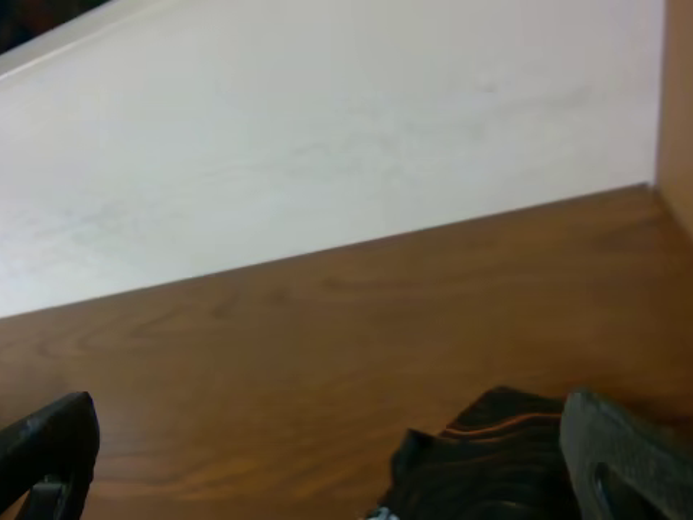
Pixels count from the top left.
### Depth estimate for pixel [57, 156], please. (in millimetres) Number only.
624

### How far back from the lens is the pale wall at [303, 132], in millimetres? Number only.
567

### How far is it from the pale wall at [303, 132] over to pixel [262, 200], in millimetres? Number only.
117

